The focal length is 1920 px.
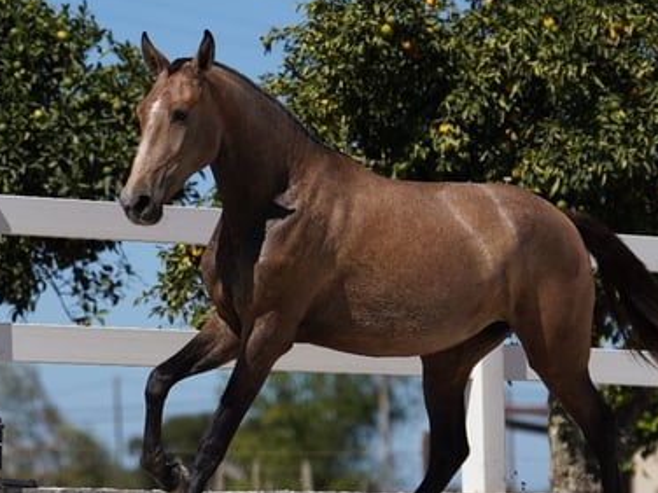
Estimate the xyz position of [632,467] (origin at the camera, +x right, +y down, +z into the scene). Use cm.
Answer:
(396, 288, 2500)

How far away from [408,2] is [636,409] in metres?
4.28

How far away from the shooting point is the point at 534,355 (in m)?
7.60

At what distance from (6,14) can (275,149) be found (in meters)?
7.34

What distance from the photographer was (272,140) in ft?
23.1

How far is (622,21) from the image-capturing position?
496 inches

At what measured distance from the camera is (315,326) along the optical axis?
7079 mm

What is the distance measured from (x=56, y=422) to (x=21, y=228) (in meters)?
64.9

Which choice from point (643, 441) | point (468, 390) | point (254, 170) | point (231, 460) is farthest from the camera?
point (231, 460)

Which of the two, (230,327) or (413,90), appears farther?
(413,90)

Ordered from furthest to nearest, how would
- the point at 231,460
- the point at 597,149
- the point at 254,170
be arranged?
the point at 231,460
the point at 597,149
the point at 254,170

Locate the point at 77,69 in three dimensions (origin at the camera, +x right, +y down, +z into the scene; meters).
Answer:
(-1.80, -1.28, 13.87)

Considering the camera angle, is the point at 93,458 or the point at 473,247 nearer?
the point at 473,247

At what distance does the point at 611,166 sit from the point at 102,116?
12.5ft

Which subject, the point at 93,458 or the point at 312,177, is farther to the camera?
the point at 93,458

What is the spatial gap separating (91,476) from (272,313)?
58.5 metres

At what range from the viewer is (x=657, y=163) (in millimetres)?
12512

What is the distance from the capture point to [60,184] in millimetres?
13201

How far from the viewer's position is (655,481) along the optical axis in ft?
132

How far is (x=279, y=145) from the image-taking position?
706 cm

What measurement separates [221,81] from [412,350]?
1244mm

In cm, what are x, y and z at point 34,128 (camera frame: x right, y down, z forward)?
(-205, -82, 1344)

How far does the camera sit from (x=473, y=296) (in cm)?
726
